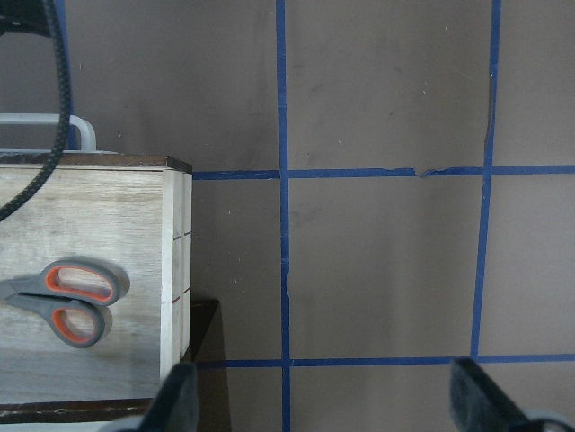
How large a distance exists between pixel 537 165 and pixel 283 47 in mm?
324

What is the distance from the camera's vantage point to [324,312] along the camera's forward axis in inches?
20.39

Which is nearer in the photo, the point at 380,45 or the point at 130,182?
the point at 130,182

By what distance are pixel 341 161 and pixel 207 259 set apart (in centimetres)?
19.9

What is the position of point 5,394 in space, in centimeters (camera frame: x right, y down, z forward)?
(-26.8, 16.8, 39.3)

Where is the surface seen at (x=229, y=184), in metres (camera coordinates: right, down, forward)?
(-0.069, -0.038, 0.491)

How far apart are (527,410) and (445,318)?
6.85 inches

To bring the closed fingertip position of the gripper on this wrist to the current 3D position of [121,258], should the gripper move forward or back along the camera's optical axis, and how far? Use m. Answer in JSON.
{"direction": "forward", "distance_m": 0.226}

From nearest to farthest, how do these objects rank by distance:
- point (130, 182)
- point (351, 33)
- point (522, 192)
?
point (130, 182)
point (351, 33)
point (522, 192)

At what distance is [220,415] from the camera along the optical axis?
0.538 metres

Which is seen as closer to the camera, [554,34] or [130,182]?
[130,182]

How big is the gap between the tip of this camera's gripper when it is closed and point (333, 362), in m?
0.392

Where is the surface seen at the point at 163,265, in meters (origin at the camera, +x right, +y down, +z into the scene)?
(-0.102, 0.039, 0.339)

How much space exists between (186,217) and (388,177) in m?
0.242

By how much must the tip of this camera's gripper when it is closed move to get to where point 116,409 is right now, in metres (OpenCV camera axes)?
(-0.138, 0.083, 0.144)

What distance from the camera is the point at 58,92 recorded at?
0.473 meters

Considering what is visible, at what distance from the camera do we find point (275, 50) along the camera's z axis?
464mm

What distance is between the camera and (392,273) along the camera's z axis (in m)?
0.509

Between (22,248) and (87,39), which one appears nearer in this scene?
(22,248)

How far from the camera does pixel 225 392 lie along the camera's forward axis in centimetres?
53.7

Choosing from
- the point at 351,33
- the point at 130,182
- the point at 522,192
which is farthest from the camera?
the point at 522,192

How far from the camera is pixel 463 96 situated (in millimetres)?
473

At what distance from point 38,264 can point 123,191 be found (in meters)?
0.106

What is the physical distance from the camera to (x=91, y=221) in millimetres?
384

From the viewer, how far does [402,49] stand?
464 millimetres

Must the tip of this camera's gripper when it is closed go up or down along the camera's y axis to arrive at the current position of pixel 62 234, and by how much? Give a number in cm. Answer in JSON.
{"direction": "up", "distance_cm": 4.2}

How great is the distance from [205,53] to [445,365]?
0.477 metres
